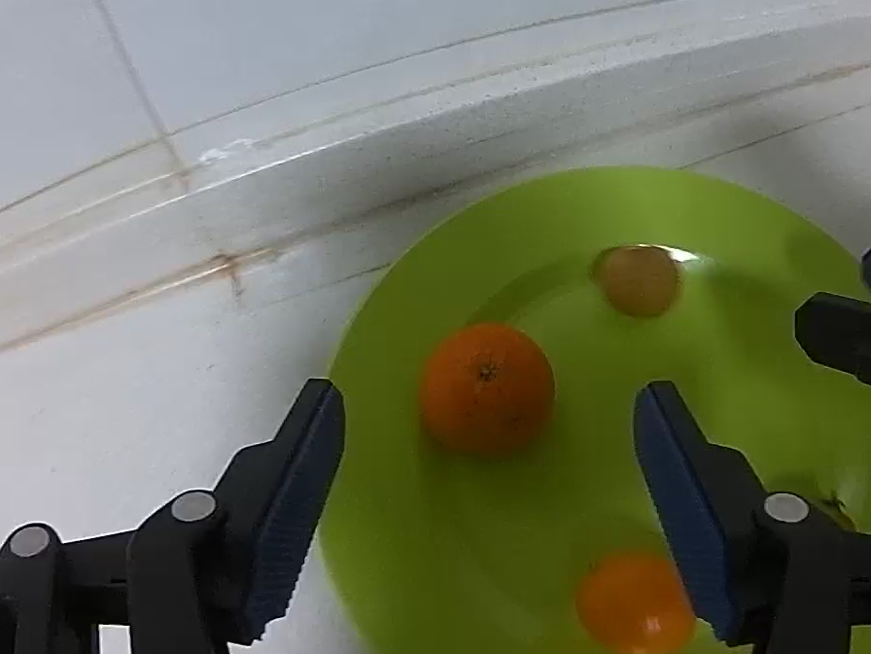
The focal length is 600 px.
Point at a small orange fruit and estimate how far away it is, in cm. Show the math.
Pixel: (487, 384)
Opposite edges: (419, 389), (554, 389)
Apparent size = 554 − 419 = 135 px
Real size ≈ 4.0 cm
Depth = focal length × real size ÷ apparent size = 600 × 4.0 ÷ 135 = 17.8 cm
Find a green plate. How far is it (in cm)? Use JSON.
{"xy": [455, 560], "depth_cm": 16.0}
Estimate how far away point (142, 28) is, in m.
0.163
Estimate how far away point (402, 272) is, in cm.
21.0
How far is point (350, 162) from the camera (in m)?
0.229
